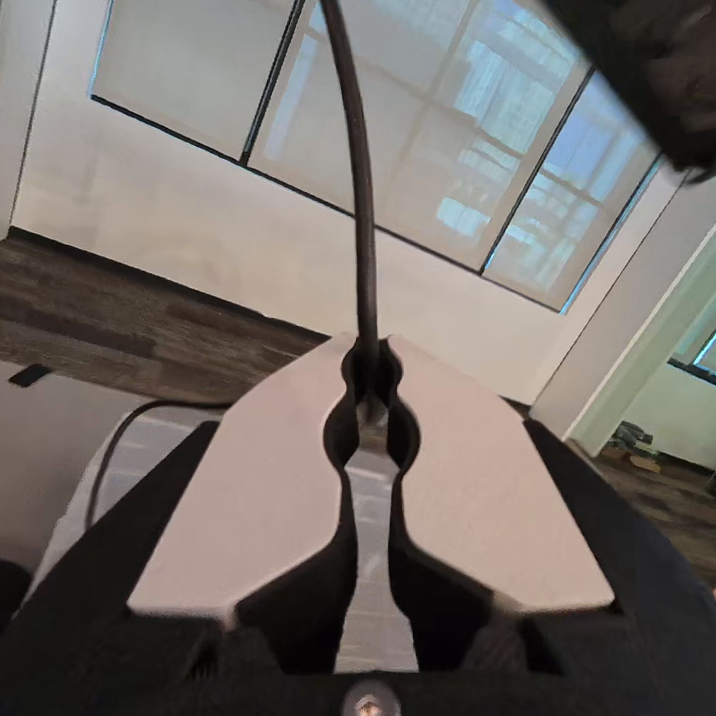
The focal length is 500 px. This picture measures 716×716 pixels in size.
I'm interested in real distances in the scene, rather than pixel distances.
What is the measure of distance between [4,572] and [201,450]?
36.2cm

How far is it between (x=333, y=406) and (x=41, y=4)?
2656mm

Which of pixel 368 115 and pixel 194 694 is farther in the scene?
pixel 368 115

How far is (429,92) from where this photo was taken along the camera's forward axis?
2.64 metres

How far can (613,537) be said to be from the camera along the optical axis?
7.1 centimetres

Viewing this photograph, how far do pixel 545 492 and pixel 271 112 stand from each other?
2.78 metres

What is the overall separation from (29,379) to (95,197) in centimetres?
227.4

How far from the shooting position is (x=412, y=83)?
260.9 centimetres

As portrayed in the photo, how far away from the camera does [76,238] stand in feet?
8.34

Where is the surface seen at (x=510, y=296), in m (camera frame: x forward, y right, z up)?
(3.207, 1.006, 0.397)

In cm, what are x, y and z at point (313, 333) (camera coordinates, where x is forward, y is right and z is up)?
(309.0, -26.3, 15.1)

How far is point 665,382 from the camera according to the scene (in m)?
3.82

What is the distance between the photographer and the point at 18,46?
6.451 feet

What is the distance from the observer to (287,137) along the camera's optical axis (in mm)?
2585

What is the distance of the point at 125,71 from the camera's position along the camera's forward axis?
2328 mm

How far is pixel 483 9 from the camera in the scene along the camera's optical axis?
8.271 ft

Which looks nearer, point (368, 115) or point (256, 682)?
point (256, 682)

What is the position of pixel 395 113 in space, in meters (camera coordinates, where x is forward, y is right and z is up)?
(2.654, 0.210, 1.296)

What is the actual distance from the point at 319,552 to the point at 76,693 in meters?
0.03

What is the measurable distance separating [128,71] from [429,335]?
6.866 feet
